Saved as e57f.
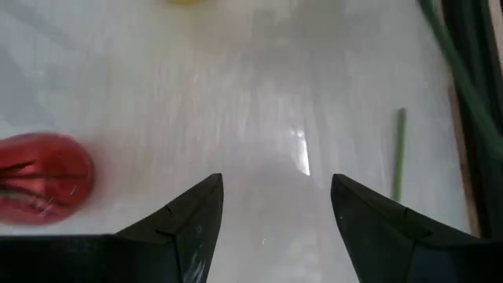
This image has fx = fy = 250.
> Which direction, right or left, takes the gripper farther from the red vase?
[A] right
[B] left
[A]
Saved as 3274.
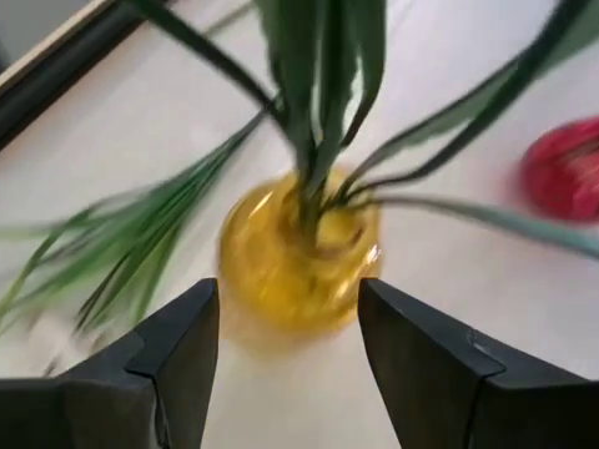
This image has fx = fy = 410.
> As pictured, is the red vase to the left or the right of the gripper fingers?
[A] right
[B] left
[A]
